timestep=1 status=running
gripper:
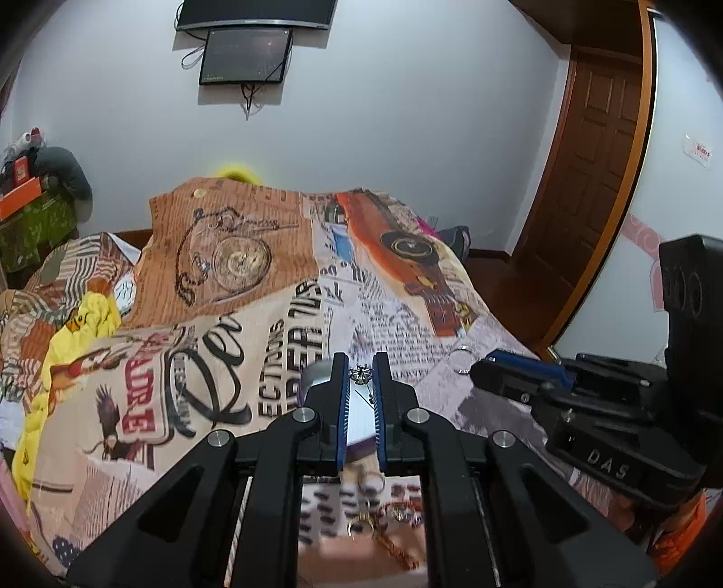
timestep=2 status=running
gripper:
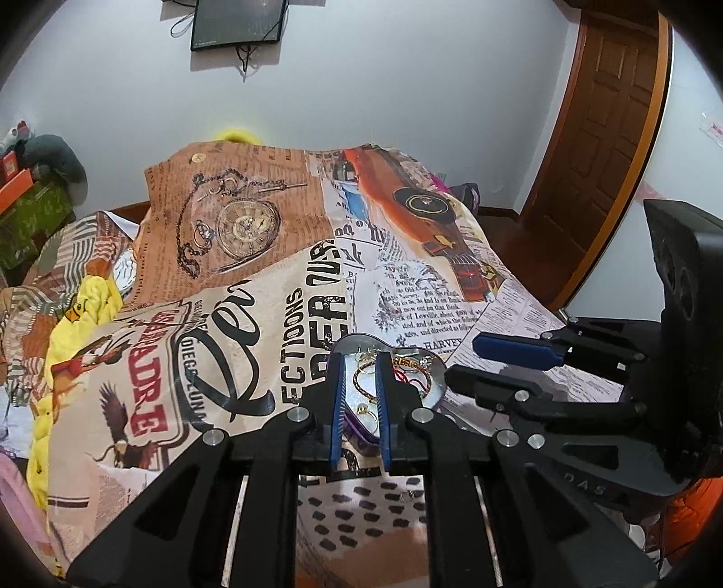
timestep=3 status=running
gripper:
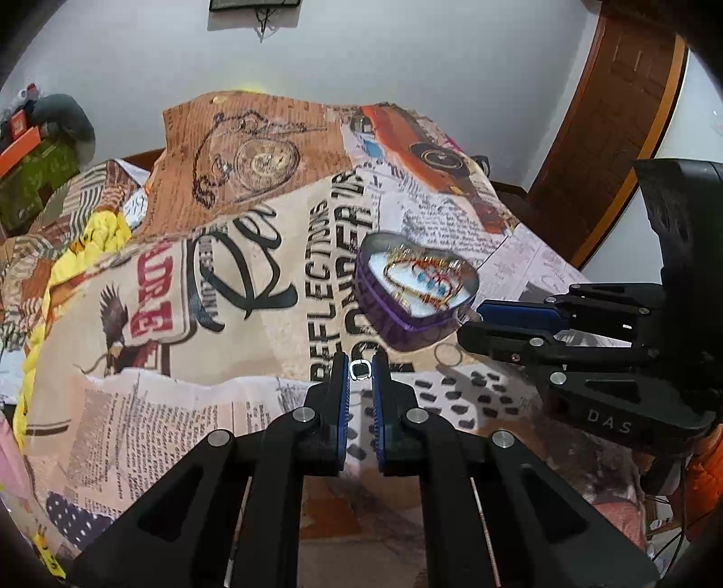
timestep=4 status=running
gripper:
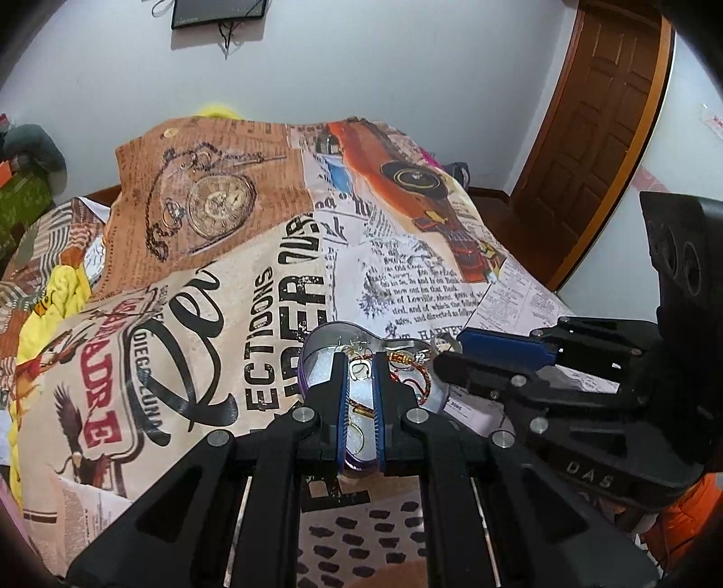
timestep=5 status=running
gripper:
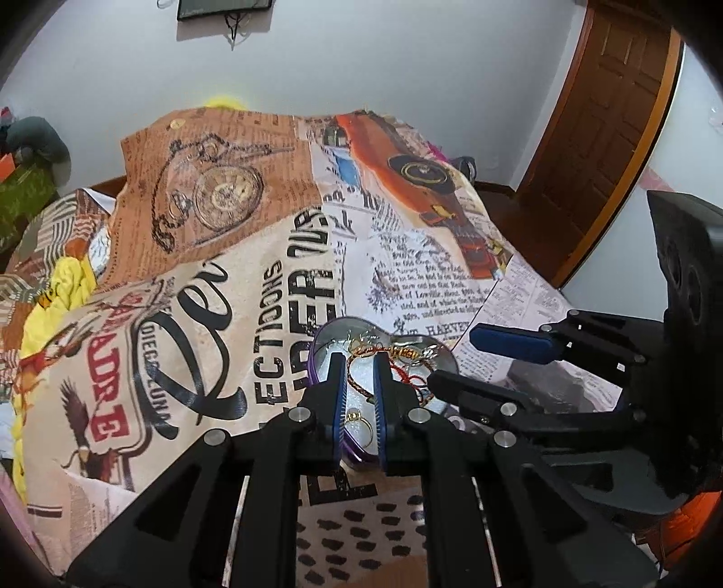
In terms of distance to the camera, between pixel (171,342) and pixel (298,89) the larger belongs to pixel (298,89).
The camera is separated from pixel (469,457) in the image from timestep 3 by 2.5in.
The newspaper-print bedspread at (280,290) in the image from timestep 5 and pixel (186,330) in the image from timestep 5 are 3.5in apart.
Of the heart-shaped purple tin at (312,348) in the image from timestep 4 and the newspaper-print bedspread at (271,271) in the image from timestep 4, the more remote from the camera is the newspaper-print bedspread.
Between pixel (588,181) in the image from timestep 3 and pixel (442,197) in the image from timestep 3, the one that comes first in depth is pixel (442,197) in the image from timestep 3.
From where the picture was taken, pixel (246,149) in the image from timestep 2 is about 23.8in away.
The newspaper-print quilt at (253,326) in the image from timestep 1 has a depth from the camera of 13.5in.
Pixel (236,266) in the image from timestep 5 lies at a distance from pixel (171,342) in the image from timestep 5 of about 4.4in.
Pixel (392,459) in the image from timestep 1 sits 2.5in from the camera.
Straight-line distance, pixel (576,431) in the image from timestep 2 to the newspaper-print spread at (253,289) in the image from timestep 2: 13.1in.
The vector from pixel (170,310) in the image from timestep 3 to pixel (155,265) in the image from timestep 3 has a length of 2.1in.
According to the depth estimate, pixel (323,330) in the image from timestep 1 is 12.9in from the camera.
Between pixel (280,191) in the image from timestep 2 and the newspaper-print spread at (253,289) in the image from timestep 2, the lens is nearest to the newspaper-print spread at (253,289) in the image from timestep 2.
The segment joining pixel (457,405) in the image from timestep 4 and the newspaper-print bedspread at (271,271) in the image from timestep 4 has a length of 7.7in.
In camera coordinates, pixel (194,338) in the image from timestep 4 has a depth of 7.9in.
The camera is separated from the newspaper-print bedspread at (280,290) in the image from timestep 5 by 8.9in.
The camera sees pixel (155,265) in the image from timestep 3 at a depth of 7.7in.
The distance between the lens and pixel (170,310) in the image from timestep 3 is 7.1in.
